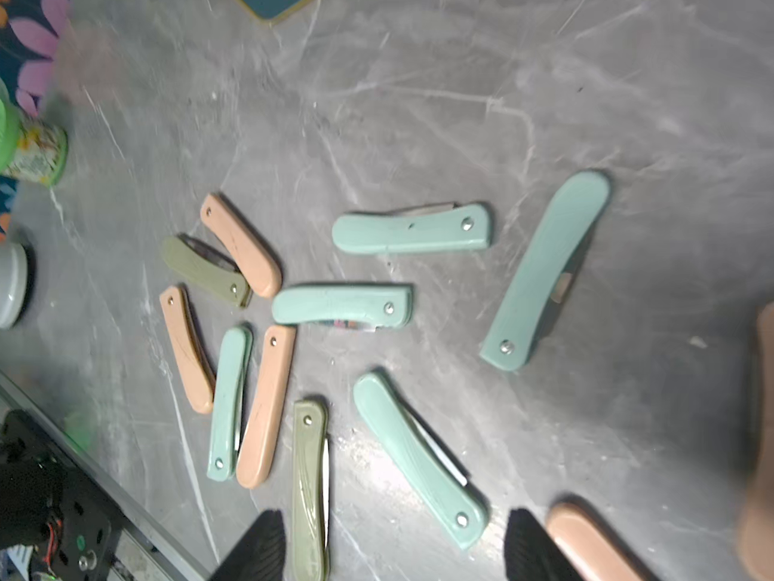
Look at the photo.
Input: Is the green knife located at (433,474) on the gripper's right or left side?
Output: Easy: right.
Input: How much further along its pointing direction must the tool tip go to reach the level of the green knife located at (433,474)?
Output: About 8.4 centimetres along the axis.
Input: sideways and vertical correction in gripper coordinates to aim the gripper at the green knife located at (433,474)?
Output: The gripper should go 2.5 centimetres to the right and 7.6 centimetres down.
